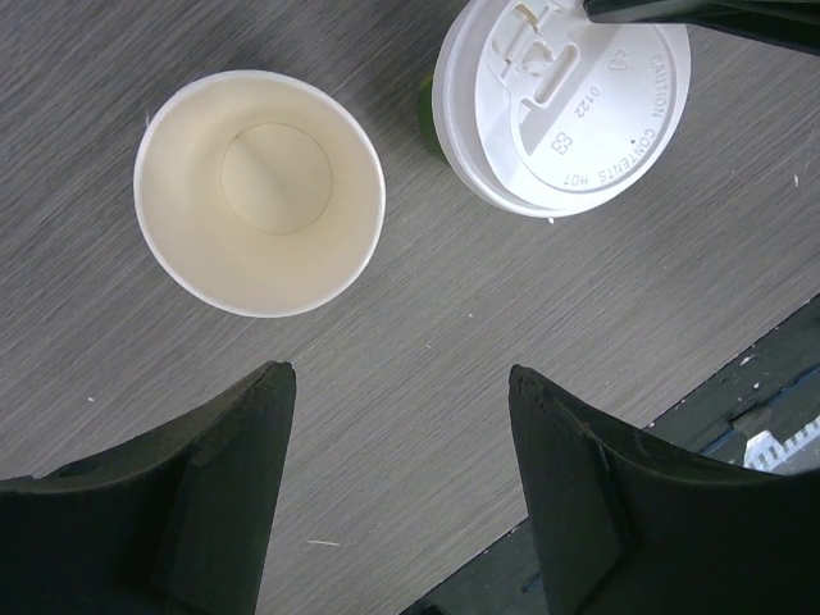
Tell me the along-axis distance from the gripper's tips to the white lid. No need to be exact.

The white lid: 80mm.

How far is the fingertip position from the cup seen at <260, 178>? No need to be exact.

I'd put it at 175mm.

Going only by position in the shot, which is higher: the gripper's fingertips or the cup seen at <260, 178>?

In the shot, the cup seen at <260, 178> appears higher than the gripper's fingertips.

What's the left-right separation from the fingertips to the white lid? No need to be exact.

Something like 54mm right.

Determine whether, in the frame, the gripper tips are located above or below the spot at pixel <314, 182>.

The gripper tips appear below the spot at pixel <314, 182> in the frame.

